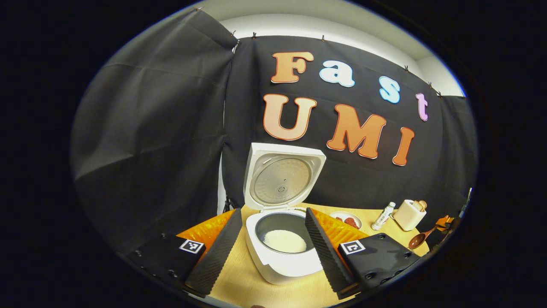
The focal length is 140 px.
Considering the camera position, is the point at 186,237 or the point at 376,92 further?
the point at 376,92

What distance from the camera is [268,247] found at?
0.279 meters

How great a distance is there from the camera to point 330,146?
29.48 inches

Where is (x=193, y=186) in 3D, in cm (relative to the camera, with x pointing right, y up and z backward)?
(-45.5, -20.1, -67.6)

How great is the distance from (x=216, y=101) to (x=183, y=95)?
0.984 feet

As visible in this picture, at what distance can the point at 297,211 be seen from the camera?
474mm

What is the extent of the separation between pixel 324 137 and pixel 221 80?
0.792m

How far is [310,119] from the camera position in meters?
0.755

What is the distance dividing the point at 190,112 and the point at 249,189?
528 mm

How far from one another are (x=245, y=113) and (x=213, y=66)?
1.456 ft

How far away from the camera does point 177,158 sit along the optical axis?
1.754ft

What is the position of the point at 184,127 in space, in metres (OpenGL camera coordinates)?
(-0.426, 0.153, -0.550)

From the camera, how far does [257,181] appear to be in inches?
14.93

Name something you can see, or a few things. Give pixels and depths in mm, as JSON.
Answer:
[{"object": "white rice cooker", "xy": [282, 256], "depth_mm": 250}]

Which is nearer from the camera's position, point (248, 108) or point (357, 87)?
point (357, 87)

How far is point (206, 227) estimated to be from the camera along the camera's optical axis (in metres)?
0.096

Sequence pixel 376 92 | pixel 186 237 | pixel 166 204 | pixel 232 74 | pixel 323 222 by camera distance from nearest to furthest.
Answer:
pixel 186 237 → pixel 323 222 → pixel 166 204 → pixel 376 92 → pixel 232 74

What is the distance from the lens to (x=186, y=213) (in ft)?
1.993
